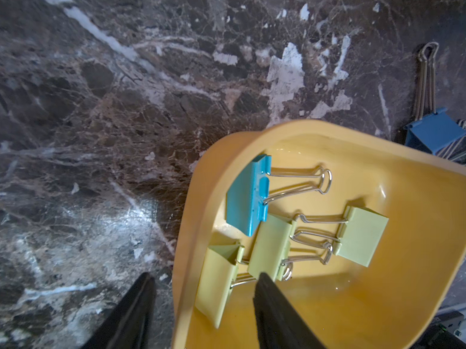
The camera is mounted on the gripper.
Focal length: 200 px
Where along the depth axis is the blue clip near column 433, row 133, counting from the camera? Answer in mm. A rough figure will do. 199 millimetres
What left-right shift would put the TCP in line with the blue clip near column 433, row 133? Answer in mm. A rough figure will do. Right 227 millimetres
